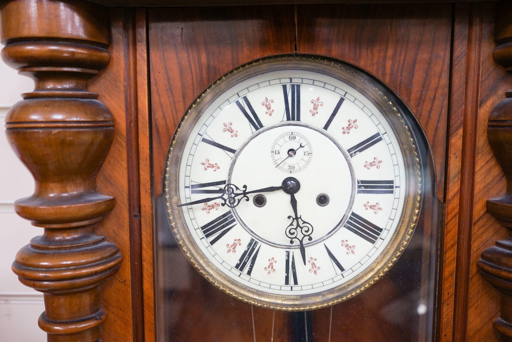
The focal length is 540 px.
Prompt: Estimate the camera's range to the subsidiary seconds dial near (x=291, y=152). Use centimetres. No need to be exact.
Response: 39

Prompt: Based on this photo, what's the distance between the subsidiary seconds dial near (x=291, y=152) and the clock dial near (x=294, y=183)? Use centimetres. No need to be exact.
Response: 2

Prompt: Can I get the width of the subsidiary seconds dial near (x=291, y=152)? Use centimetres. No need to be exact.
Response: 3

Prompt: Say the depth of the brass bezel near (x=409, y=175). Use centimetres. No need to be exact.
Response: 39

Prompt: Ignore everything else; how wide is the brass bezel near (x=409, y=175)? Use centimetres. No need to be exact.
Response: 19

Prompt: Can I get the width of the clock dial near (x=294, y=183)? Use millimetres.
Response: 178

